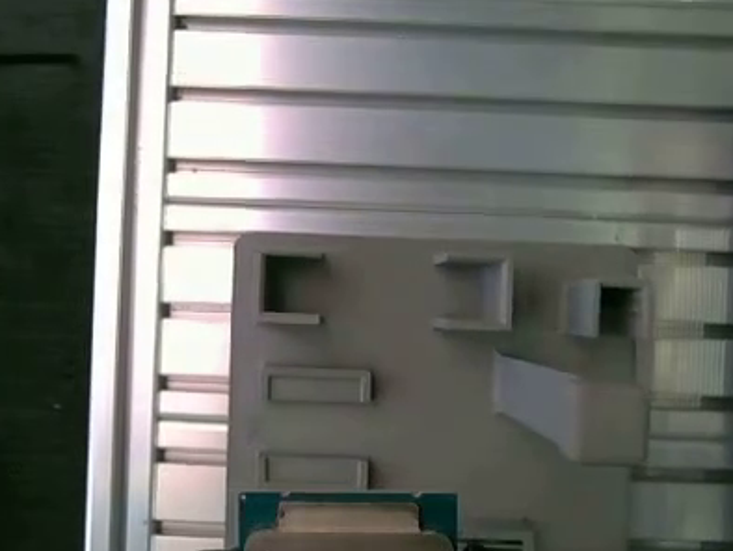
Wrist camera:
<question>What's the camera depth reading for the grey fixture at (438, 393)?</question>
<answer>approx. 40.1 cm</answer>
<question>Find the depth of the surface at (454, 51).</question>
<answer>approx. 41.5 cm</answer>
<question>I want to know how far the surface at (64, 62) is from the camera.</question>
<answer>approx. 123.0 cm</answer>
